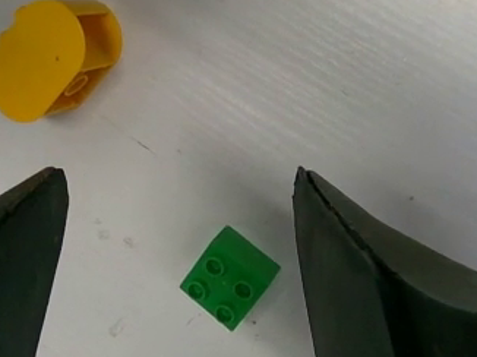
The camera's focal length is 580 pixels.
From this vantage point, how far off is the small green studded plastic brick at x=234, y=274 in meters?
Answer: 0.250 m
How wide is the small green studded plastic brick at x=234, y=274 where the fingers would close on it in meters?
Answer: 0.030 m
